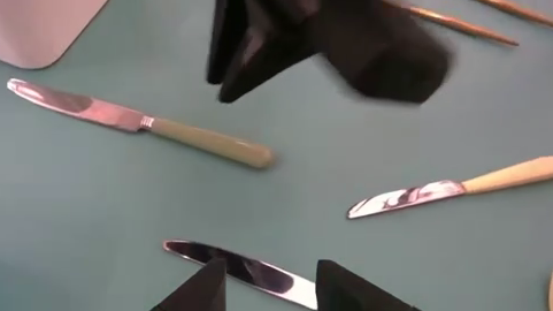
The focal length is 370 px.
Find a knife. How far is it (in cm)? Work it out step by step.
Pixel: (89, 108)
Edges: (7, 86), (272, 160)
Apparent span = √((272 - 7)² + (160 - 86)²) = 275 px
Real span ≈ 21.6 cm
Distance = focal length × real span / apparent span = 370 × 21.6 / 275 = 29.1 cm
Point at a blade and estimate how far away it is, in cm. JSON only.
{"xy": [398, 199], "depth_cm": 29.0}
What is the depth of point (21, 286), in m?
0.231
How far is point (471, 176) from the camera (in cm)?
31.0
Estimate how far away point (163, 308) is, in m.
0.073
